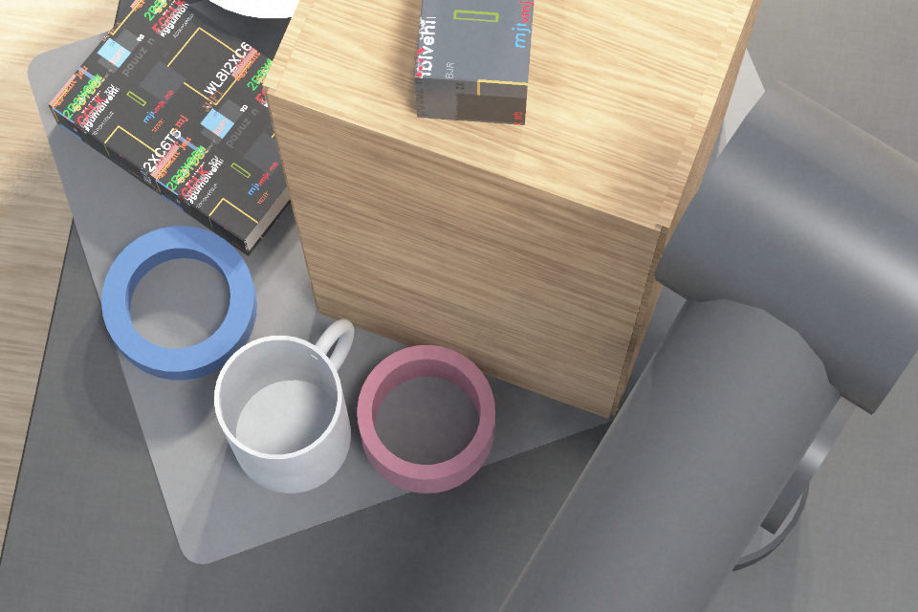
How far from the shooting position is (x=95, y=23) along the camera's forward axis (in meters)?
2.40

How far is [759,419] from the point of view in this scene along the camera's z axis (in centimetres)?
89.5

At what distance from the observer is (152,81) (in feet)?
5.03

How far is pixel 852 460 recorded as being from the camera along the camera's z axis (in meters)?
1.49

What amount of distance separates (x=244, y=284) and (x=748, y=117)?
67.9cm

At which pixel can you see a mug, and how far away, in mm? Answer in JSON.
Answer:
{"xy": [287, 408], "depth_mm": 1493}

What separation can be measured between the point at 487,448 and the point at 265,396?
16.8 cm

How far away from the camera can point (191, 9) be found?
1.55m

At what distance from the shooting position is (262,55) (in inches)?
60.54

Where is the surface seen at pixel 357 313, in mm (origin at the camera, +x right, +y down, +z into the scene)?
(-72, 5, 1476)

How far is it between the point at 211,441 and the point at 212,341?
7.2 cm

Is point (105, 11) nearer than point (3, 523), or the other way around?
point (3, 523)

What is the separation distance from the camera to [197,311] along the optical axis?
151.8 cm

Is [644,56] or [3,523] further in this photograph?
[3,523]

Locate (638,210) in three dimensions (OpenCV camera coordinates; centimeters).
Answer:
(9.5, -5.0, 109.8)

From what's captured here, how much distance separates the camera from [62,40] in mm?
2391

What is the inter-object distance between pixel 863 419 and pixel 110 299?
549 millimetres
